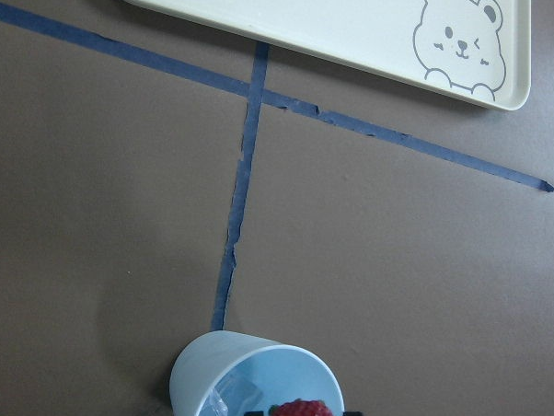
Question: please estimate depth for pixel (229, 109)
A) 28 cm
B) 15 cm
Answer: A) 28 cm

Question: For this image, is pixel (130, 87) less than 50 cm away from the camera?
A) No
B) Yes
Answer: B) Yes

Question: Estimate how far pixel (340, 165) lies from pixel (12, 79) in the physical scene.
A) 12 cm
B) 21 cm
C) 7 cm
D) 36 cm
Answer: B) 21 cm

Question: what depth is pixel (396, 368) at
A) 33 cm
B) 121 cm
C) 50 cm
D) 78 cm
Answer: A) 33 cm

